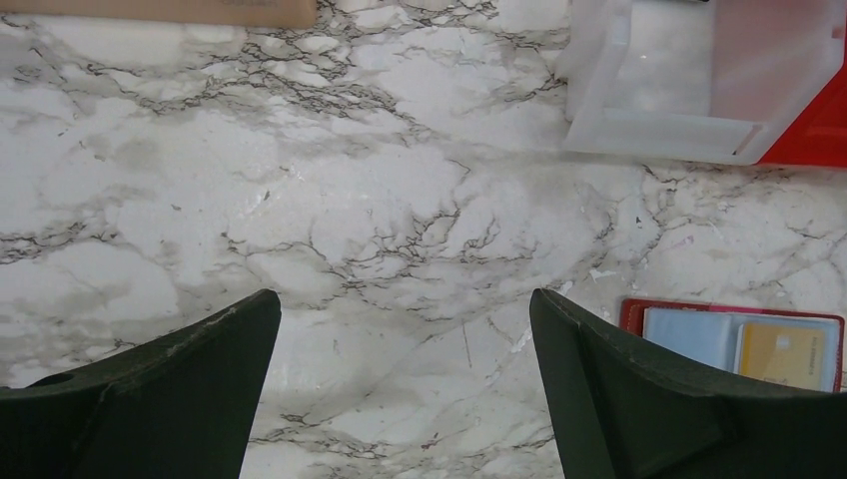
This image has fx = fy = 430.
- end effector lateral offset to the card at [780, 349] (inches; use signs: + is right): +9.5
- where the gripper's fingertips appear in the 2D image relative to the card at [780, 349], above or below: above
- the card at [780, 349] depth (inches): 11.1
